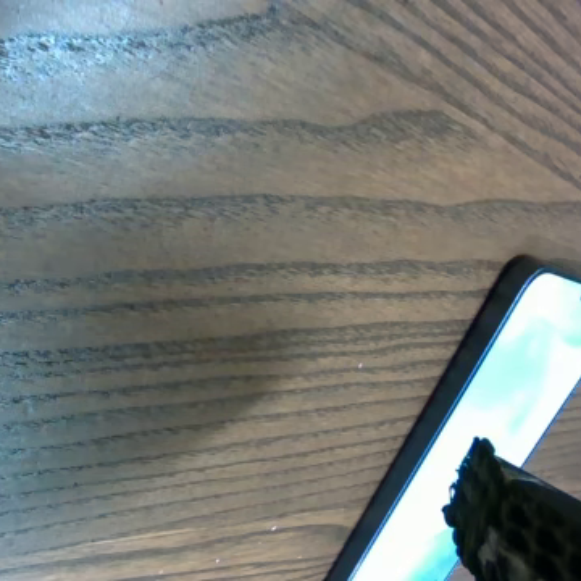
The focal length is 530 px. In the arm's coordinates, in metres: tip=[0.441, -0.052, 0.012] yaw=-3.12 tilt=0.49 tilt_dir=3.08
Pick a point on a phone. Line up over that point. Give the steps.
Phone: at (549, 315)
Where the gripper would land: (161, 401)
Offset right in the picture ≈ 0.128 m
Offset up in the picture ≈ -0.008 m, ignoring height (the point only appears above the landing spot because of the viewpoint)
Picture right, in the arm's axes = (cos(yaw), sin(yaw)) = (cos(-3.12), sin(-3.12)) = (-1.000, -0.022)
Picture up, in the arm's axes = (-sin(yaw), cos(yaw)) = (0.022, -1.000)
Move = offset right × picture right + offset up × picture up = 0.128 × (-1.000, -0.022) + (-0.008) × (0.022, -1.000) = (-0.128, 0.005) m
New position = tip + move = (0.441, -0.052) + (-0.128, 0.005) = (0.313, -0.047) m
Distance to move = √((-0.128)² + 0.005²) = 0.128 m
Already lined up (within 0.02 m)? 0.128 ≥ 0.02, so no
